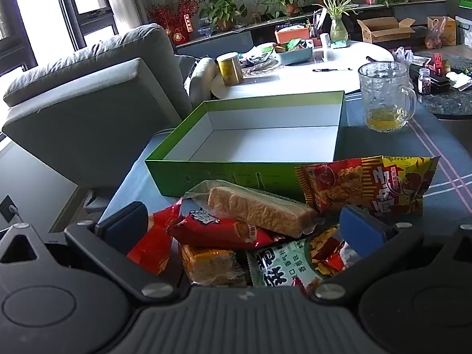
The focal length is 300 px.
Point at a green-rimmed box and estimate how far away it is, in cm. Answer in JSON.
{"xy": [252, 142], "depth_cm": 52.4}
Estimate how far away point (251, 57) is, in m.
1.286
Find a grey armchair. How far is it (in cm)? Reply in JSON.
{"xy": [86, 112], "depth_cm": 67.9}
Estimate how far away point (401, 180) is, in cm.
24.9
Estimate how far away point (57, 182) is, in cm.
123.5
